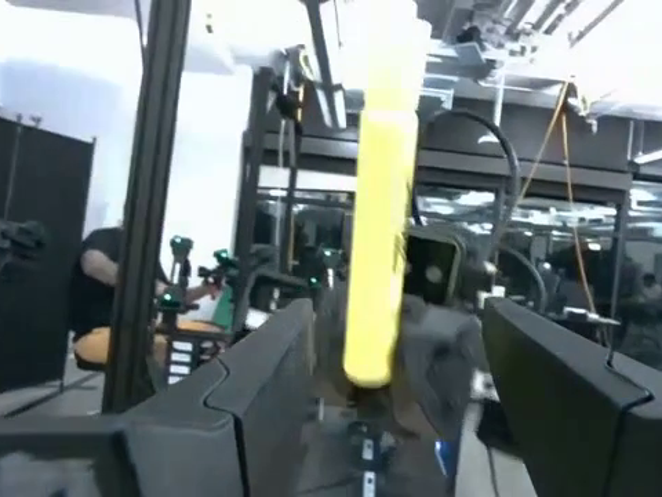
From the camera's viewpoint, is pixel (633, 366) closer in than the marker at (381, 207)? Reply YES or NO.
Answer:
YES
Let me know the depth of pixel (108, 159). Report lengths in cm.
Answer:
~360.9cm
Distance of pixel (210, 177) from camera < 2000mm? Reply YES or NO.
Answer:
NO
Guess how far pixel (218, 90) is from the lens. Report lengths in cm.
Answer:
~352.8cm
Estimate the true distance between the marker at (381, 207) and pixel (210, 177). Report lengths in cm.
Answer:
~357.2cm
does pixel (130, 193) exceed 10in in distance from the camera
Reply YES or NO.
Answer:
YES
